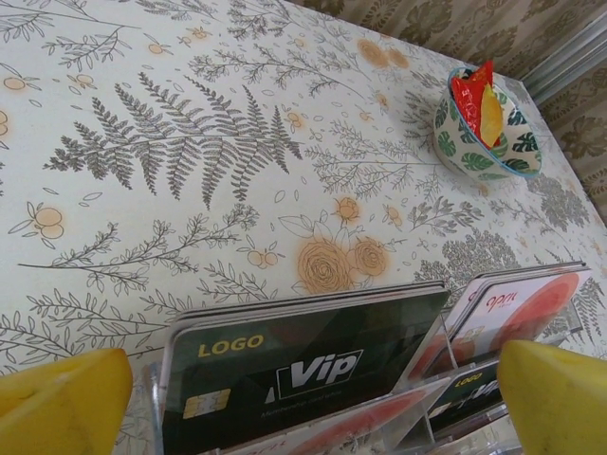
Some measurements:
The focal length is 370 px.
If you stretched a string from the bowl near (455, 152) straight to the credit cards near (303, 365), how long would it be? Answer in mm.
About 286 millimetres apart.
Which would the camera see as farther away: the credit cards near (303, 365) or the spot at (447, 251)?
That's the spot at (447, 251).
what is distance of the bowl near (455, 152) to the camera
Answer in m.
0.330 metres from the camera.
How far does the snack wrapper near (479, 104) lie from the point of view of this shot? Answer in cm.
The depth is 32.1 centimetres.
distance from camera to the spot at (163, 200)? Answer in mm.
It's about 207 millimetres away.
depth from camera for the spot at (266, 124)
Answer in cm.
Around 27.0 centimetres.
